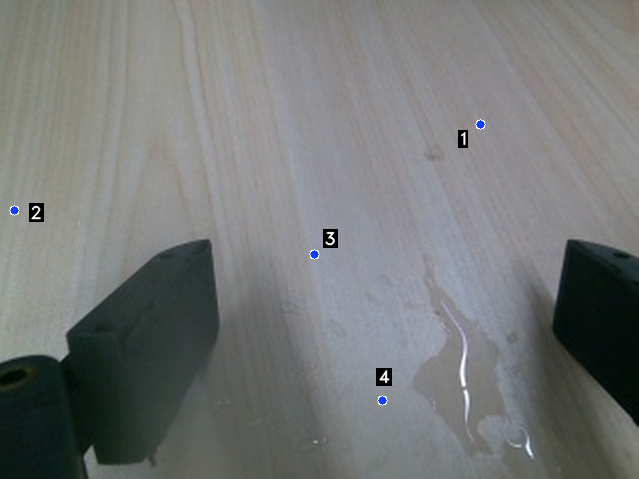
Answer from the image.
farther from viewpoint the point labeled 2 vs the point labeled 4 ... point labeled 2
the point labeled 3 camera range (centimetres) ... 11.2
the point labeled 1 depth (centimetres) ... 13.0
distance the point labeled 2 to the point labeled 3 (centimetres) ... 8.4
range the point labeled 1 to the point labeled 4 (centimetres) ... 8.7
